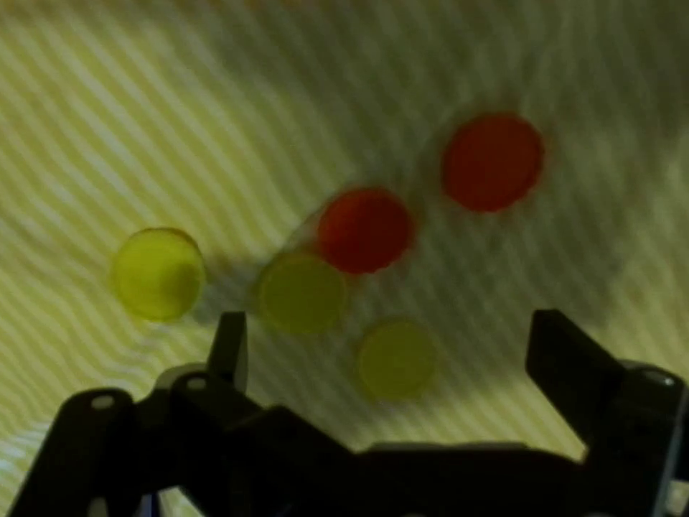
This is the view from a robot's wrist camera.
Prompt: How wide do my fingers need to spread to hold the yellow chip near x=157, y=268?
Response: 1.3 inches

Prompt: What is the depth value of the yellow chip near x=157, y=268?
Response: 7.1 inches

